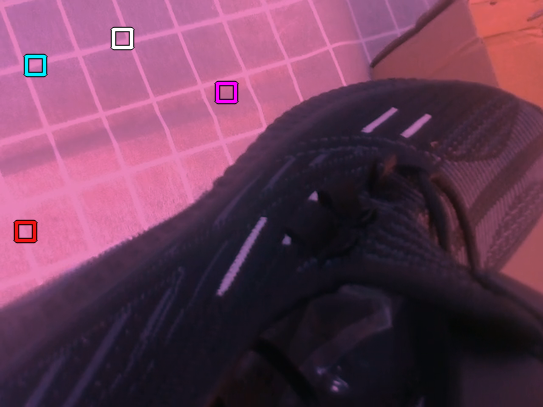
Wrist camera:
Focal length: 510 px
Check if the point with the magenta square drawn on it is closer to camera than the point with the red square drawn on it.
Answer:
no
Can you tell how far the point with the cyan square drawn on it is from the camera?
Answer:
372 mm
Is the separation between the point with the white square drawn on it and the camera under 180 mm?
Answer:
no
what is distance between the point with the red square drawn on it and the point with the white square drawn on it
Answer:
161 mm
